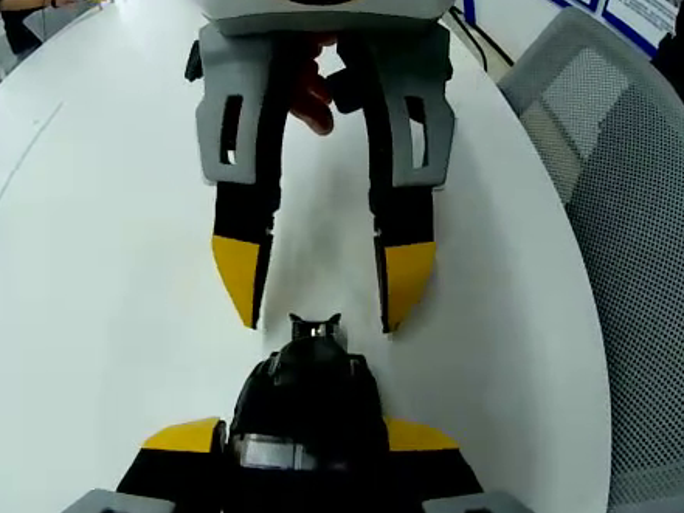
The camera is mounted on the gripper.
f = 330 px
**Tell me how far into the scene the tape measure at (304,461) sits, measured from the camera. (in cm)**
About 7.0cm.

**Tell me how far into the scene the spot at pixel (227,155) sits, measured from the camera. (in cm)**
About 12.3cm.

**Tell me how far into the scene the spot at pixel (247,250) sits, measured from the camera. (in cm)**
About 13.7cm.

**Tell me how far into the scene the spot at pixel (140,341) sits, measured from the camera. (in cm)**
About 16.5cm.

